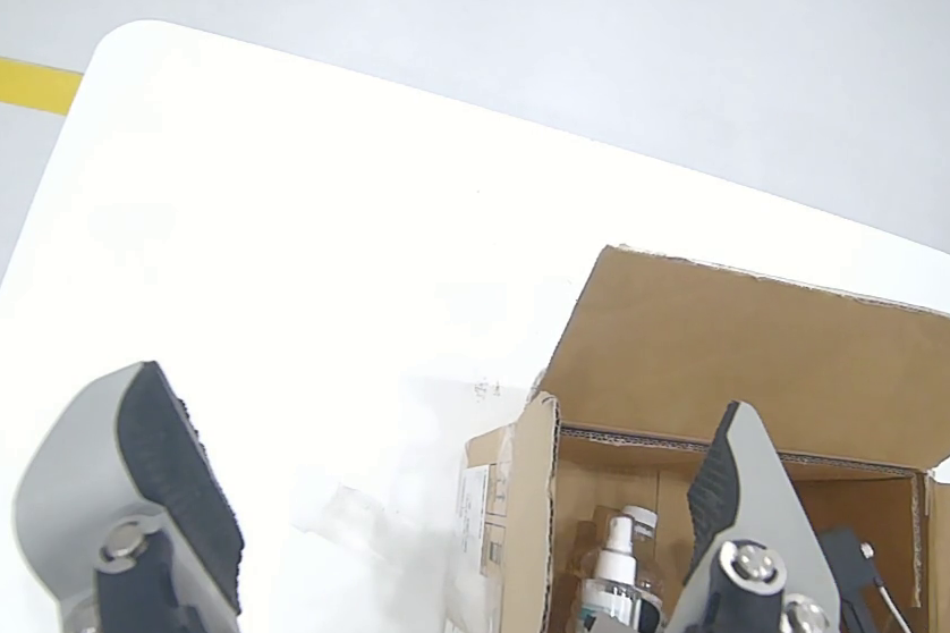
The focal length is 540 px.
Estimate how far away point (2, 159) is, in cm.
102.4
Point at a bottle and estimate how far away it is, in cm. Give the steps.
Location: (609, 589)
Edges: (580, 601), (638, 609)
Apparent size = √((638 - 580)² + (609 - 601)²) = 59 px
Actual size ≈ 4.5 cm
Distance from the camera = focal length · actual size / apparent size = 540 · 4.5 / 59 = 41.2 cm
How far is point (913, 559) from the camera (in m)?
0.366
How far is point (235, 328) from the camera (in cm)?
45.2
